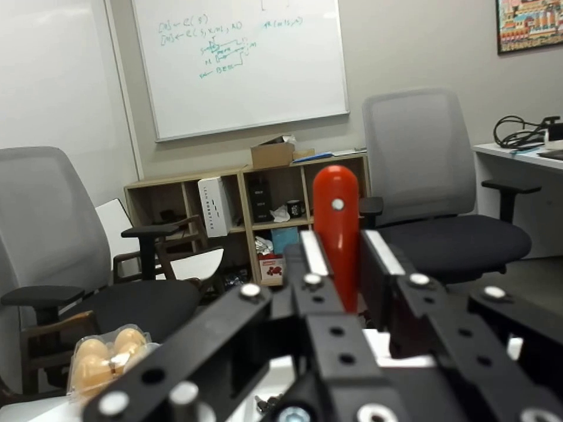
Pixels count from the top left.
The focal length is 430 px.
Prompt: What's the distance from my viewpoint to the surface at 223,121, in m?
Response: 3.016

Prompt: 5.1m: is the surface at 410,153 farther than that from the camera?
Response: No

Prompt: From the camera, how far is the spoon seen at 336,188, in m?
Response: 0.161

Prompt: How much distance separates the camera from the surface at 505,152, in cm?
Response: 234.0

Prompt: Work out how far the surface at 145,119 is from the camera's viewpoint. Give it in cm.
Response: 305.4

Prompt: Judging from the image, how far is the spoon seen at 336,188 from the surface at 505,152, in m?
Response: 2.486

